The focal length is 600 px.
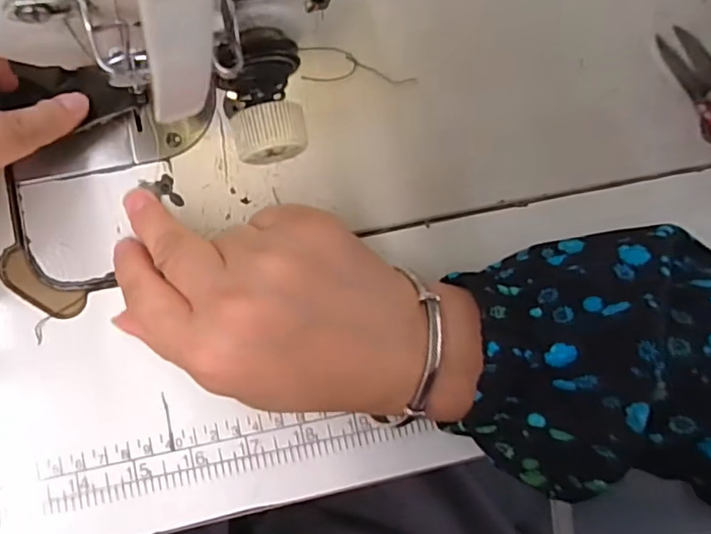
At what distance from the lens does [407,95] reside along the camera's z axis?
0.309m

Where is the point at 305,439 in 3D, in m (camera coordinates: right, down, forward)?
(-0.025, 0.079, 0.281)

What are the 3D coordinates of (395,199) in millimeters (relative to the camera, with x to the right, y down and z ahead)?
(17, -33, 303)

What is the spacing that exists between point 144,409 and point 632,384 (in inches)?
7.59

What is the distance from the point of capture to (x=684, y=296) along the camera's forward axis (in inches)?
10.62

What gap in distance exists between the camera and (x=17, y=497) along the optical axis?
0.802ft

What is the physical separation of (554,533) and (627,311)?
849mm

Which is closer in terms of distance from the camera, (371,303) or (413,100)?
(371,303)

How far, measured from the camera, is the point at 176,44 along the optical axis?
134 mm

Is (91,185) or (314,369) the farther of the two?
(91,185)

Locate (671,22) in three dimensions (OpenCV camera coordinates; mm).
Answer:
(148, -119, 320)

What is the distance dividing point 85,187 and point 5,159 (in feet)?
0.175

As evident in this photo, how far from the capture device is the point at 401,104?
0.309 m

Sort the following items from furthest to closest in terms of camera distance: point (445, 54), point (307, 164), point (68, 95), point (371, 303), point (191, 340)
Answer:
point (445, 54) > point (307, 164) > point (68, 95) > point (371, 303) > point (191, 340)

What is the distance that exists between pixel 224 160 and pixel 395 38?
10.8cm

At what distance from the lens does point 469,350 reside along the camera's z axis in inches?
9.36

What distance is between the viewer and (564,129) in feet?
1.107

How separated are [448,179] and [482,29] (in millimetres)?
82

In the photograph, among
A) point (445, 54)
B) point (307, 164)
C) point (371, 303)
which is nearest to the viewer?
point (371, 303)

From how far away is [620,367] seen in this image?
23.3 centimetres

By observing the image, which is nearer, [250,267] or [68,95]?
[250,267]

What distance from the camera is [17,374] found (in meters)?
0.250

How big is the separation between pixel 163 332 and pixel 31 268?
0.089 m
